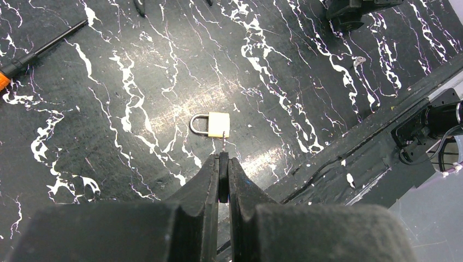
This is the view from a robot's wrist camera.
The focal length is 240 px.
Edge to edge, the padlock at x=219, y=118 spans 3.6cm.
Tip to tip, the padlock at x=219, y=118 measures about 5.8cm.
